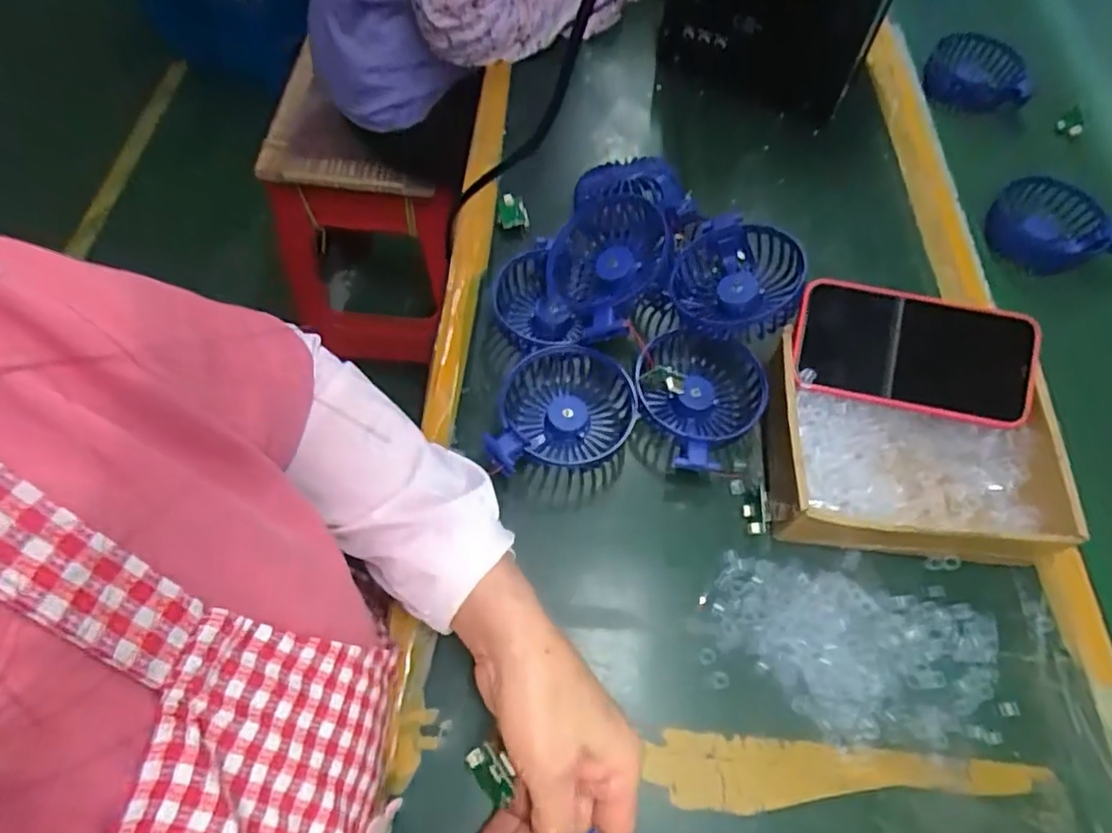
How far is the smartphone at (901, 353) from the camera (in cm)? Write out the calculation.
Edge pixels: (794, 330), (1034, 376)
Actual span across the view ≈ 16.4 cm
Span in the image = sqrt((1034 - 794)^2 + (376 - 330)^2) = 244 px
Focal length ≈ 630 px
Distance from the camera = focal length * actual span / span in the image = 630 * 16.4 / 244 = 42.3 cm
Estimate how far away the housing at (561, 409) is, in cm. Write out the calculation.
Edge pixels: (497, 409), (637, 409)
Actual span across the view ≈ 9.9 cm
Span in the image = 637 - 497 = 140 px
Distance from the camera = focal length * actual span / span in the image = 630 * 9.9 / 140 = 44.5 cm
